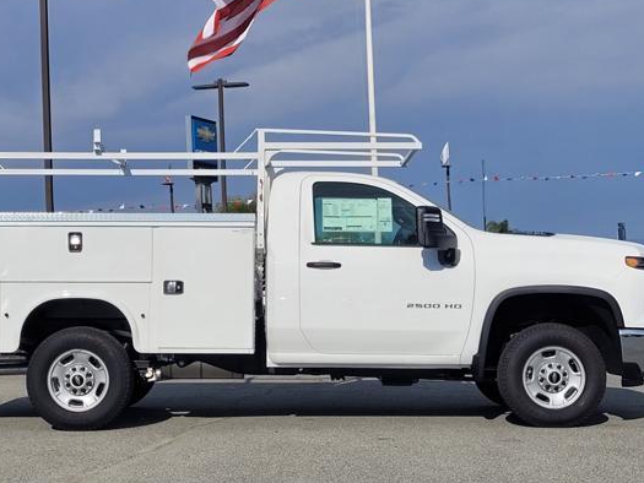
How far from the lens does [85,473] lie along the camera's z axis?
616 centimetres

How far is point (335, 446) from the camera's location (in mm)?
6979

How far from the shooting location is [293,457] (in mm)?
6581

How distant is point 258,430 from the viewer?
7.69 m

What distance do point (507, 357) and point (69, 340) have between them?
12.2 ft

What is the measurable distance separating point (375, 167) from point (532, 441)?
9.82 ft

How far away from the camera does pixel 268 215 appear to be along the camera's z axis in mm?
7898

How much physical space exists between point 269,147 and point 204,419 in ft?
8.52

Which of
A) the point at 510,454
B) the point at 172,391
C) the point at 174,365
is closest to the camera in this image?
the point at 510,454

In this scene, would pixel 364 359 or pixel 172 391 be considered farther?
pixel 172 391

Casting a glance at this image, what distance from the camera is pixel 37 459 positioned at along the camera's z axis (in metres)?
6.61

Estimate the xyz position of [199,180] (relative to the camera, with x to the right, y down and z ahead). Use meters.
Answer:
(-1.69, -0.84, 12.39)

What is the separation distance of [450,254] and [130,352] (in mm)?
2958

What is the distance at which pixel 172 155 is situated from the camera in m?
8.09

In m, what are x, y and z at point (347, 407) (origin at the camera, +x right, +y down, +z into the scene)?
(0.26, 1.66, 9.02)

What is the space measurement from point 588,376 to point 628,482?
6.06ft

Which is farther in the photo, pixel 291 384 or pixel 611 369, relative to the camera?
pixel 291 384

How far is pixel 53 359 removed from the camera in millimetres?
7607

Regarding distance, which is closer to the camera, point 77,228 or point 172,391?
point 77,228

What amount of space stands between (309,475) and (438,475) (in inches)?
33.9

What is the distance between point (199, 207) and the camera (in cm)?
1279

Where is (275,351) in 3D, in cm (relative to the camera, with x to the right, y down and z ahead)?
(-40, 95, 776)

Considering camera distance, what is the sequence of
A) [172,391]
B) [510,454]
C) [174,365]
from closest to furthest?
[510,454] → [174,365] → [172,391]
